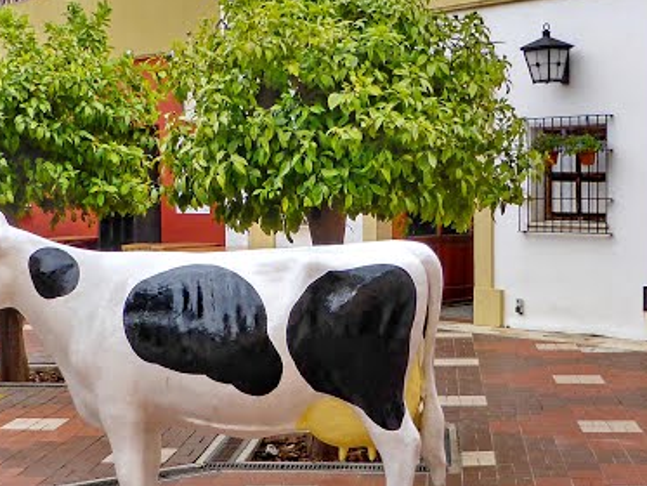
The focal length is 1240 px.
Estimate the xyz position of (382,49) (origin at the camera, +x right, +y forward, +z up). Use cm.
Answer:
(38, 795, 124)

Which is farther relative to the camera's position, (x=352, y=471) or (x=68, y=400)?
(x=68, y=400)

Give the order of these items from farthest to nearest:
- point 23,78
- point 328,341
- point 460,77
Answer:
point 23,78, point 460,77, point 328,341

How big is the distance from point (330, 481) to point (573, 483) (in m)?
1.39

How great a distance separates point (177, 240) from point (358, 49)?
1218cm

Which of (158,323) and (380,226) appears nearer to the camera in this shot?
(158,323)

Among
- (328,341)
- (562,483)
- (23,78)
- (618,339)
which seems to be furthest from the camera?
(618,339)

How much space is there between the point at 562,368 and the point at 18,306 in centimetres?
636

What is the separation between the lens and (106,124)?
1012 centimetres

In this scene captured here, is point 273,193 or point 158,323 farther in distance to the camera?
point 273,193

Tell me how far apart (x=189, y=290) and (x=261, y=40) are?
2862mm

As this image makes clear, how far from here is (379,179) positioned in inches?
300

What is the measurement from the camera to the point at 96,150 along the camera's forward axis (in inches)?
388

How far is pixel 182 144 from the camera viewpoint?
26.3 feet

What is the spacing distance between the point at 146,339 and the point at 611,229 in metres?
8.01

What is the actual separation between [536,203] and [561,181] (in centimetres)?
39

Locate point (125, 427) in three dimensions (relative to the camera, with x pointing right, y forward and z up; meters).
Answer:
(-0.88, 5.53, -0.83)

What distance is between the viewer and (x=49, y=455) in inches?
316

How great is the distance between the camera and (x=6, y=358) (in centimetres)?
1094

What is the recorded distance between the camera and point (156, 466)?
5788 millimetres

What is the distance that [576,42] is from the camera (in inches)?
501

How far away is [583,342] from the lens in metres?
12.5

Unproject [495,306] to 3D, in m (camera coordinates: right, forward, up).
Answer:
(1.89, 13.65, -0.70)
